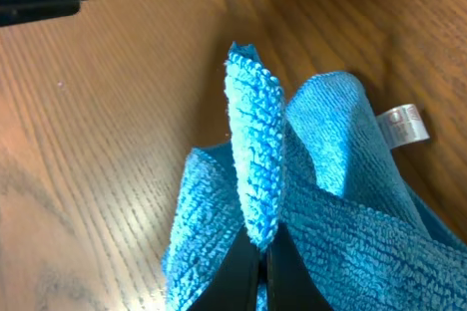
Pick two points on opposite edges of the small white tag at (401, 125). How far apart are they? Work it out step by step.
Physical span ≈ 2.2 cm
Edges: (393, 108), (409, 142)
Span in pixels = √((409 − 393)² + (142 − 108)²) = 38 px
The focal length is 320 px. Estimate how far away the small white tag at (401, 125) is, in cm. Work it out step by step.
Distance from the camera = focal length × physical span ÷ span in pixels = 320 × 2.2 ÷ 38 = 18.5 cm
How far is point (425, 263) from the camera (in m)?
0.103
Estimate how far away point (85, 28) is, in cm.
26.1
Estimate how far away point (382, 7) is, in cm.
21.4
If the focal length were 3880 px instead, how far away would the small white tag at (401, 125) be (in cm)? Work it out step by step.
Distance from the camera = focal length × physical span ÷ span in pixels = 3880 × 2.2 ÷ 38 = 224.6 cm
